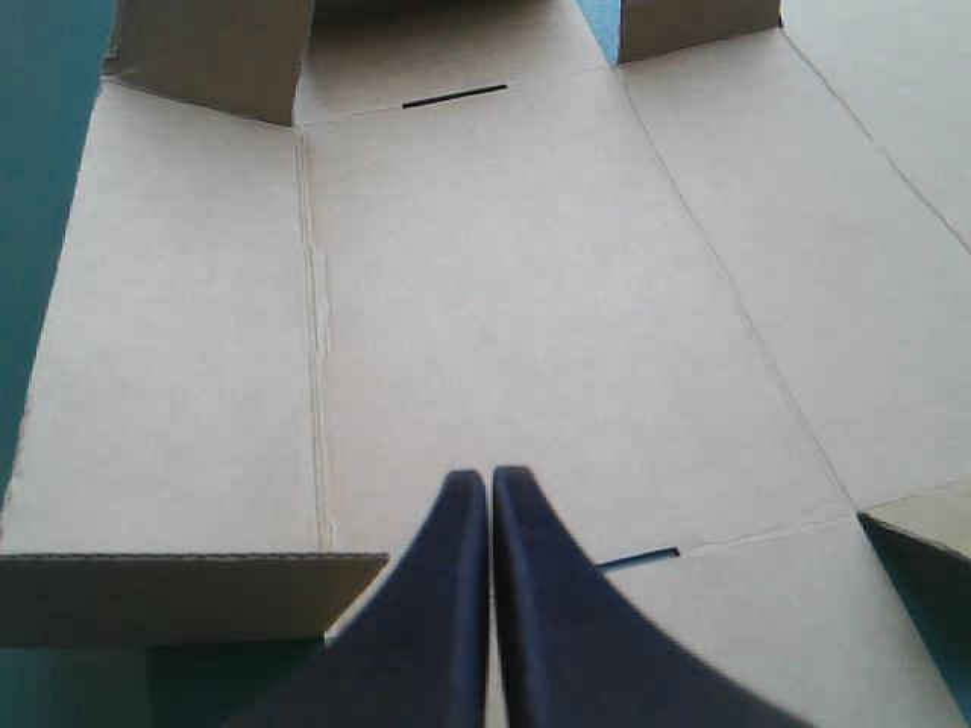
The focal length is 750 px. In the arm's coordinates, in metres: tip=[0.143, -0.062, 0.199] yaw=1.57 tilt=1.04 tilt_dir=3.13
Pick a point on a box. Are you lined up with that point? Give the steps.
Box: at (501, 304)
Spot straight below the gripper: (488, 713)
Offset right in the image: about 0.011 m
Offset up in the image: about 0.154 m
Image right, in the arm's axes = (cos(yaw), sin(yaw)) = (cos(1.57), sin(1.57)) = (0.001, 1.000)
Image up, in the arm's axes = (-sin(yaw), cos(yaw)) = (-1.000, 0.001)
Move = offset right * image right + offset up * image up = 0.011 * (0.001, 1.000) + 0.154 * (-1.000, 0.001) = (-0.154, 0.011) m
Goal = tip + move = (0.143, -0.062) + (-0.154, 0.011) = (-0.011, -0.051) m
Distance to move = sqrt((-0.154)^2 + 0.011^2) = 0.154 m
Lined up (within 0.02 m)? 0.154 >= 0.02, so no
